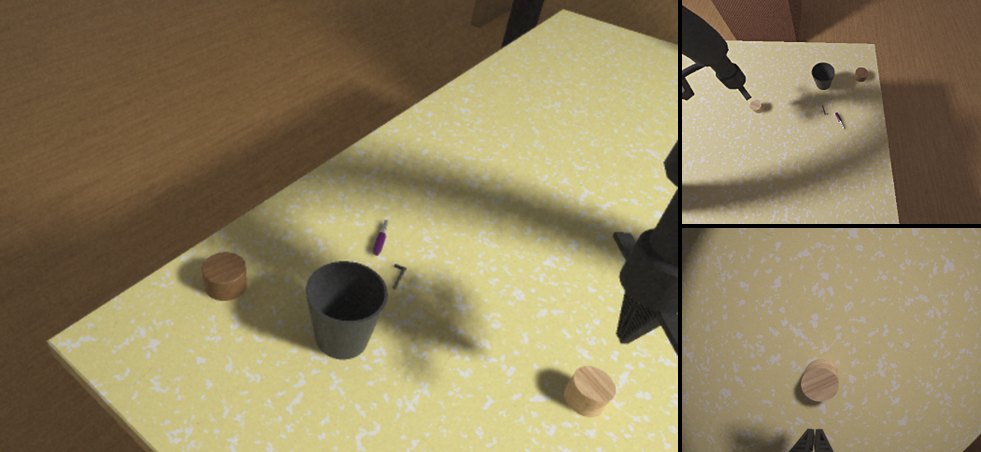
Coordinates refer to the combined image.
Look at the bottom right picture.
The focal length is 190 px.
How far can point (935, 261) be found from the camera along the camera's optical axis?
196mm

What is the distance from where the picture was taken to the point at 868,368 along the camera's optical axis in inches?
8.87

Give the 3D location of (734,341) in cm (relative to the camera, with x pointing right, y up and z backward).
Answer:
(-12.4, -0.3, -22.0)

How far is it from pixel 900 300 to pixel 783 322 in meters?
0.137

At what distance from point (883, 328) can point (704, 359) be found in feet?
0.798

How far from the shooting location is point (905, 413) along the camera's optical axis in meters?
0.239

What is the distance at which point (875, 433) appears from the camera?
0.247 metres

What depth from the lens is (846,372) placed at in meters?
0.226

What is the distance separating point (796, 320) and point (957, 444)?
13.75 inches

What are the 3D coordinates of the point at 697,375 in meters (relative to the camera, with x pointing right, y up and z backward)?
(-0.202, -0.054, -0.232)

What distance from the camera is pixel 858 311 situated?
0.693 feet

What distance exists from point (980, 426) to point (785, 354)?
0.362 meters

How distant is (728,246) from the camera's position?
19.5 cm

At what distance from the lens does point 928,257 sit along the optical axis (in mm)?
196
